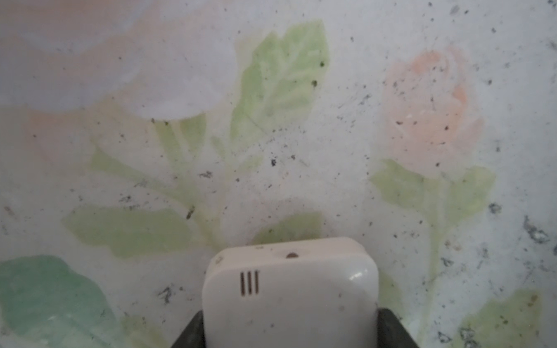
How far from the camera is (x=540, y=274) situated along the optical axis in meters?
0.12

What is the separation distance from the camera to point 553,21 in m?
0.11

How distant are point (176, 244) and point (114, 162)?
37 millimetres

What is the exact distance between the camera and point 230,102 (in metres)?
0.11

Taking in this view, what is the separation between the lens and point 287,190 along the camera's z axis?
0.362 ft

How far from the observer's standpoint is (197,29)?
0.11 meters

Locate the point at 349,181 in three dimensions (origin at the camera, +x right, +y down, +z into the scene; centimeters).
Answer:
(2.9, 0.3, 11.1)

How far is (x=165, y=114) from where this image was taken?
10.8 cm

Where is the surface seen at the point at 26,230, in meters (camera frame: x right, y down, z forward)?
(-0.092, 0.019, 0.108)

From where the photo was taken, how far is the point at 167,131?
0.11 meters

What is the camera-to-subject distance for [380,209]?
0.366 ft

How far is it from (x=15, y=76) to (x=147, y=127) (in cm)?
4.9

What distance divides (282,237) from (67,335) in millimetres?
87

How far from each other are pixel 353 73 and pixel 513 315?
0.392 ft

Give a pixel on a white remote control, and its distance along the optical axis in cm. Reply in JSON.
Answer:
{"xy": [290, 308], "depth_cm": 8.1}
